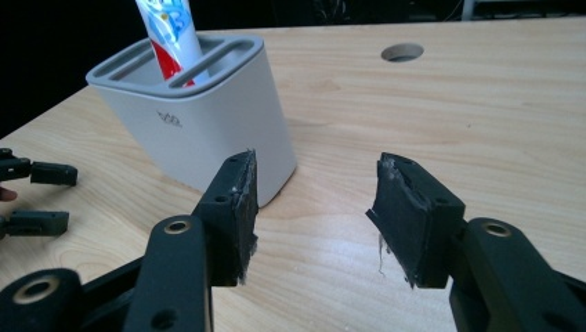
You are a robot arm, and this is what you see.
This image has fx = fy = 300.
Prompt: Using depth, how far is the tube near <172, 35> from the holder near <208, 118>? Measure in metres. A rough figure will do. Reply in plain English.
Response: Around 0.08 m.

Prompt: Report the depth value at the tube near <172, 35>. Measure in metres. A rough figure will do. Reply in plain English.
Response: That's 0.21 m.

Prompt: Camera distance of the holder near <208, 118>? Measure in metres. A rough figure will do. Reply in plain English.
Response: Looks like 0.18 m.

